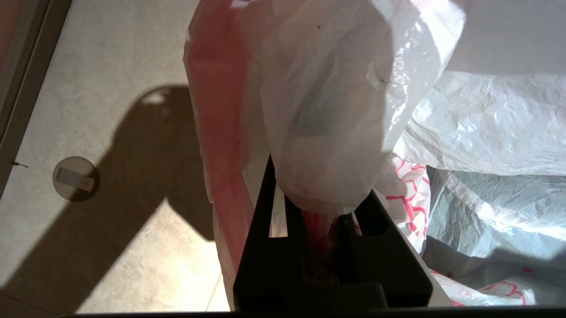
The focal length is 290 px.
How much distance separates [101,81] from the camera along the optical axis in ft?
1.25

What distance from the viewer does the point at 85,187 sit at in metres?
0.39

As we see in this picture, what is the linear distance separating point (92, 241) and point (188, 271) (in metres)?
0.14

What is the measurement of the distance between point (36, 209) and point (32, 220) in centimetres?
1.6

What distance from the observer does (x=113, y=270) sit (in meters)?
0.40

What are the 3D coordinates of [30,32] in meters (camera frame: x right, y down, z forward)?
(-0.307, -0.159, 0.352)

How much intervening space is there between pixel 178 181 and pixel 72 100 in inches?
7.05

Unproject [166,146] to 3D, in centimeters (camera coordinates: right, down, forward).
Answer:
(-15.4, -2.1, 38.6)

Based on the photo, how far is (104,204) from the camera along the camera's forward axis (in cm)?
39.3

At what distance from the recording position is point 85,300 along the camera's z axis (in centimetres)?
39.8

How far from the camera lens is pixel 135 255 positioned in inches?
15.58

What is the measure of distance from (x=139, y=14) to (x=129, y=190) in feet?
0.75

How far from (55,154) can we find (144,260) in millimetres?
188

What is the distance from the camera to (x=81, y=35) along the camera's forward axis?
376mm

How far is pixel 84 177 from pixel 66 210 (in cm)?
5.2

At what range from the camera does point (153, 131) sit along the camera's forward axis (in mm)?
385

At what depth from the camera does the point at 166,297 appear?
39.8 cm

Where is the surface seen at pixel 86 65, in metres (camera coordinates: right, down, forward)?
(-0.259, -0.129, 0.380)
